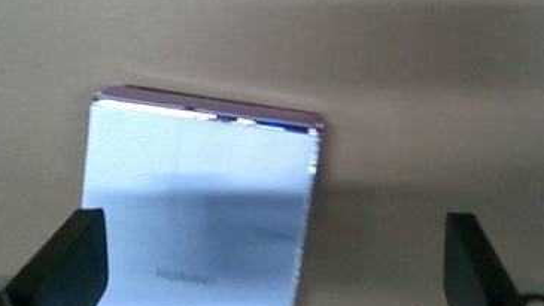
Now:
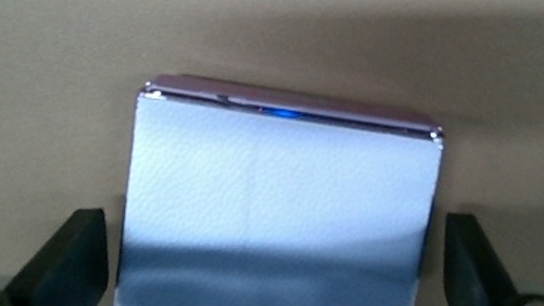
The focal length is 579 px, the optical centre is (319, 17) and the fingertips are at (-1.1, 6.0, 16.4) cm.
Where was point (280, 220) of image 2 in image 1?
[199, 194]
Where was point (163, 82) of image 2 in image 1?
[111, 92]
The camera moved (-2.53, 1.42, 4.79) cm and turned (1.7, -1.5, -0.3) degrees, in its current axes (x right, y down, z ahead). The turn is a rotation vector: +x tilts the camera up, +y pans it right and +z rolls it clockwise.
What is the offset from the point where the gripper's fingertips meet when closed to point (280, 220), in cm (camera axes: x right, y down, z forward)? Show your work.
Match in image 1: (199, 194)
Lens distortion: small
With the camera's turn undone = (199, 194) rotated by (-1.7, 1.5, 0.3) degrees = (213, 211)
Shift in x = 213 - 280 = -67 px
Pixels from centre = 213 - 319 = -106 px
Depth = (focal length * move right - pixels from centre * move ahead) / shift = (579 * (-2.53) - (-106) * 4.79) / (-67) = (-1464.87 - (-507.74)) / (-67) = -957.13 / (-67) = 14.3 cm
Right of the camera = (x - centre x) * depth / focal length = (280 - 319) * 14.3 / 579 = -1.0 cm
Down from the camera = (y - centre y) * depth / focal length = (220 - 17) * 14.3 / 579 = 5.0 cm
Offset = (right, down, depth) - fingertips = (-1.0, 5.0, 14.3) - (-1.1, 6.0, 16.4) = (0.1, -1.0, -2.1) cm
Would the fingertips close on that exact spot? maybe
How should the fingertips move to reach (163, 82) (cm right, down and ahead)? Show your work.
Match in image 1: (111, 92)
Lens distortion: small
With the camera's turn undone = (111, 92) rotated by (-1.7, 1.5, 0.3) degrees = (127, 108)
Shift in x = 127 - 163 = -36 px
Pixels from centre = 127 - 319 = -192 px
Depth = (focal length * move right - pixels from centre * move ahead) / shift = (579 * (-2.53) - (-192) * 4.79) / (-36) = (-1464.87 - (-919.68)) / (-36) = -545.19 / (-36) = 15.1 cm
Right of the camera = (x - centre x) * depth / focal length = (163 - 319) * 15.1 / 579 = -4.1 cm
Down from the camera = (y - centre y) * depth / focal length = (82 - 17) * 15.1 / 579 = 1.7 cm
Offset = (right, down, depth) - fingertips = (-4.1, 1.7, 15.1) - (-1.1, 6.0, 16.4) = (-3.0, -4.3, -1.3) cm
Would the fingertips close on that exact spot? no
